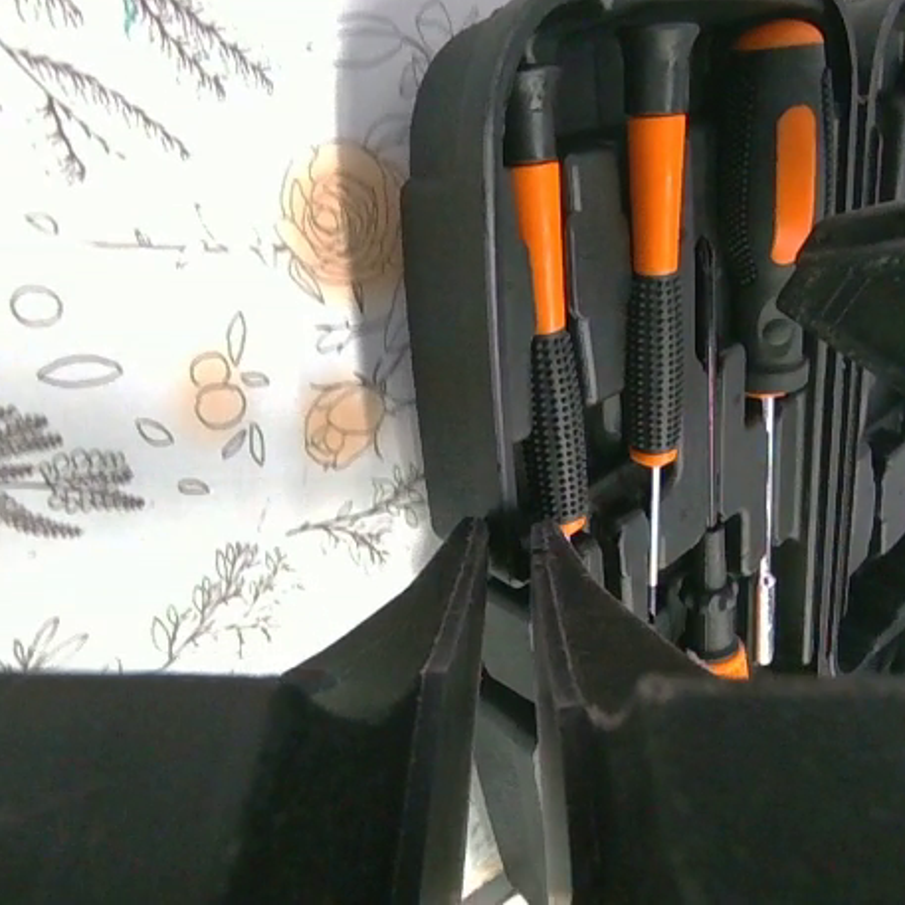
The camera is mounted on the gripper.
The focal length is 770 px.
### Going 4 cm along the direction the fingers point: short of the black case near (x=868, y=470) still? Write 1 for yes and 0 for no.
1

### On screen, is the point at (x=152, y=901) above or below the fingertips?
The point at (x=152, y=901) appears below the fingertips in the image.

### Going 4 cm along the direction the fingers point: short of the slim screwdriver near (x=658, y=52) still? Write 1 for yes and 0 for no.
1

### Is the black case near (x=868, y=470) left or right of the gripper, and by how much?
5.1 in right to line up with the black case near (x=868, y=470).

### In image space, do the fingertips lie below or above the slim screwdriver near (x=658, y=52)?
The fingertips appear below the slim screwdriver near (x=658, y=52) in the frame.

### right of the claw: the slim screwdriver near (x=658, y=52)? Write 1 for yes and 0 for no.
1

